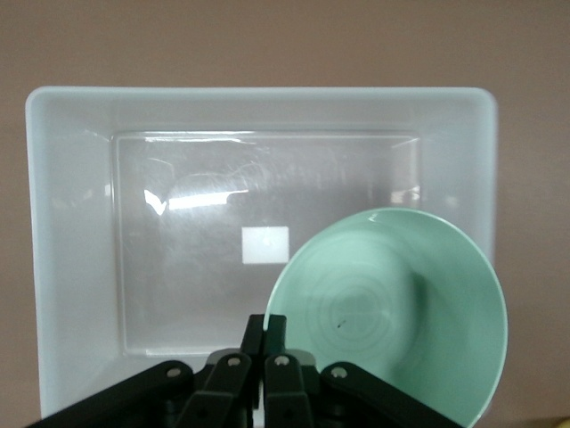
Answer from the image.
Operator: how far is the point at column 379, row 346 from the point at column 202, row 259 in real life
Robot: 195 mm
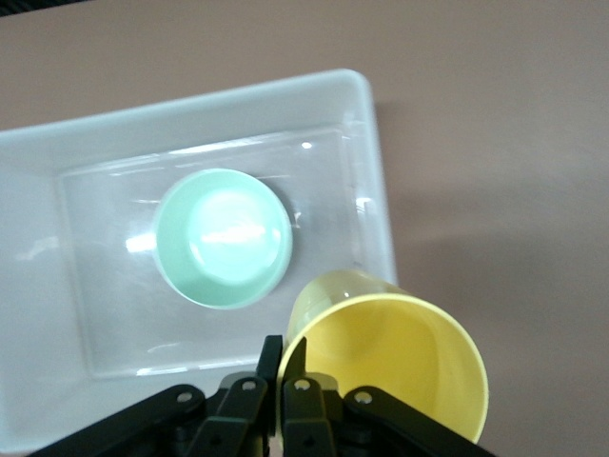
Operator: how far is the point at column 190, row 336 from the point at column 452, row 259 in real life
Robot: 267 mm
